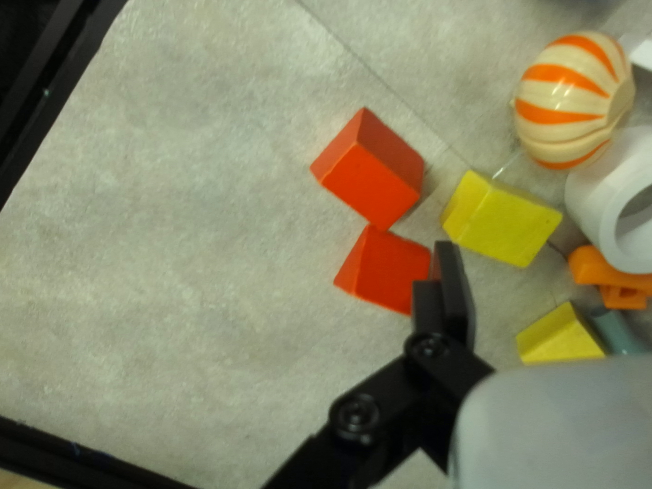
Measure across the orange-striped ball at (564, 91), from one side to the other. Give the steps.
Actual span ≈ 4.2 cm
Edge pixels: (531, 64), (614, 132)
Span in the image = √((614 - 531)² + (132 - 64)²) = 107 px
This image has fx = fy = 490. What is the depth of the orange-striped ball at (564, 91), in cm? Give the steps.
Depth = focal length · actual span / span in the image = 490 · 4.2 / 107 = 19.2 cm
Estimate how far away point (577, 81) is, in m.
0.18
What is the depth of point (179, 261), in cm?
25.6
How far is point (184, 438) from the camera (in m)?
0.33
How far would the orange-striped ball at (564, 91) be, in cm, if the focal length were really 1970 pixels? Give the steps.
Depth = focal length · actual span / span in the image = 1970 · 4.2 / 107 = 77.3 cm
